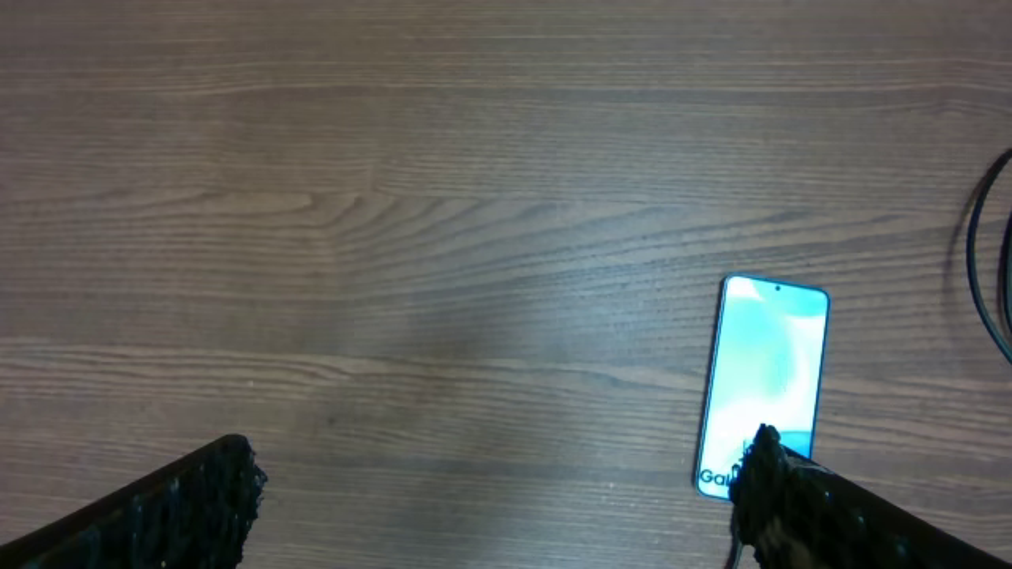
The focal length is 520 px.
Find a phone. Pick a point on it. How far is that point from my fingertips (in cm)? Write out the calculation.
Where the fingertips would meet: at (502, 467), depth ≈ 9.5 cm
Phone: at (775, 313), depth ≈ 36.4 cm
Ahead = object depth - fingertip depth = 36.4 - 9.5 = 26.9 cm
Right of the fingertips ≈ 19.2 cm
Down from the fingertips ≈ -1.4 cm
Distance = sqrt(ahead^2 + right^2 + down^2) = sqrt(26.9^2 + 19.2^2 + (-1.4)^2) = 33.1 cm
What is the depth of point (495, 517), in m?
0.361
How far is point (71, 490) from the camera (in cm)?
37.4
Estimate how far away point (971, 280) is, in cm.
36.2
